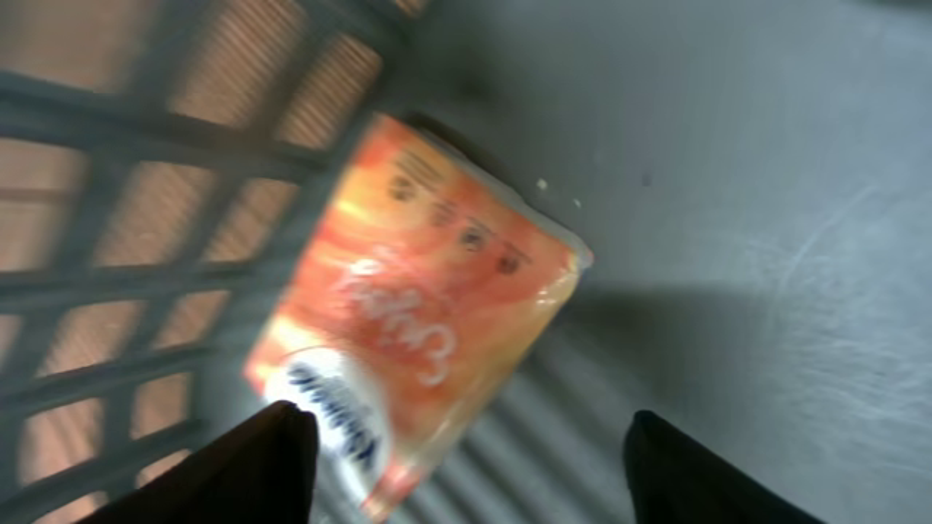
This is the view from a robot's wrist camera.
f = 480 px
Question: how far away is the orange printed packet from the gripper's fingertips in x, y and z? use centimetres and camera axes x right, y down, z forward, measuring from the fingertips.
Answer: (-0.8, -2.3, 0.1)

